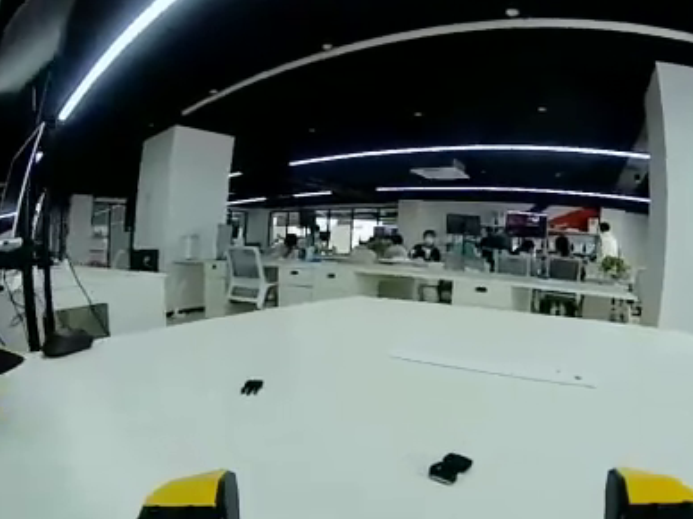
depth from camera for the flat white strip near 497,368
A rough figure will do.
476 mm
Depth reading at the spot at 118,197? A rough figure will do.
4876 mm
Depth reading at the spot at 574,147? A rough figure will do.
3935 mm
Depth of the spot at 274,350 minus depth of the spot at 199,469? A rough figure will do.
327 mm
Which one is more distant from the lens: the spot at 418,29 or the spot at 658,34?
The spot at 418,29
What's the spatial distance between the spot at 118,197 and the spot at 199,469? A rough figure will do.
5843 mm
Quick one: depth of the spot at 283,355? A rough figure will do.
537 mm
